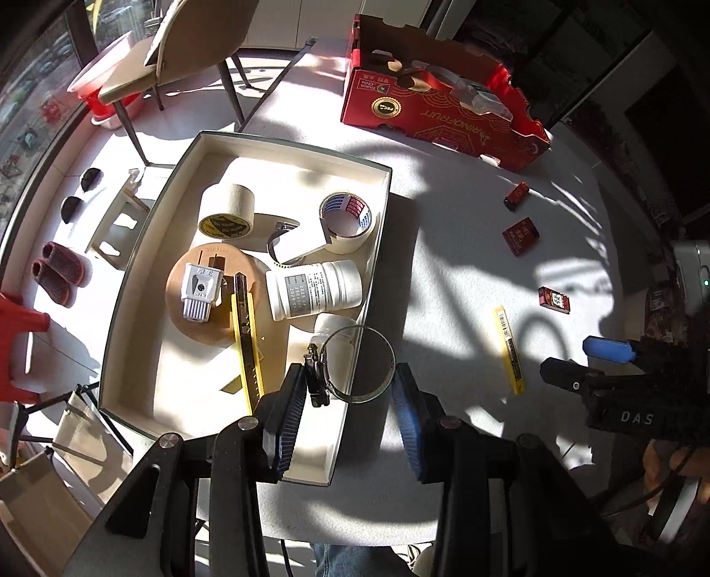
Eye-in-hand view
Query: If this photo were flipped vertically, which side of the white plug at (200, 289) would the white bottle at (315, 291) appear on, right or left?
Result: right
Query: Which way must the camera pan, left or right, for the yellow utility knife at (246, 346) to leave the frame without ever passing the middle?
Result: right
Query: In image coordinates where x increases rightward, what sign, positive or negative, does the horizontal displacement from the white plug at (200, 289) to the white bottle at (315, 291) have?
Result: positive
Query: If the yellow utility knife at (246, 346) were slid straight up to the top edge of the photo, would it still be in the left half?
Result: yes
